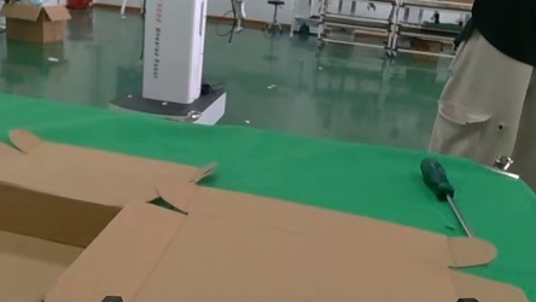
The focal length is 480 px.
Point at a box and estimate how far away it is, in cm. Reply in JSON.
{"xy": [38, 24], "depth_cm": 518.8}
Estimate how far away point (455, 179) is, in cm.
69.6
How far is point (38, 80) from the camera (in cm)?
377.2
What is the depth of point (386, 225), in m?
0.45
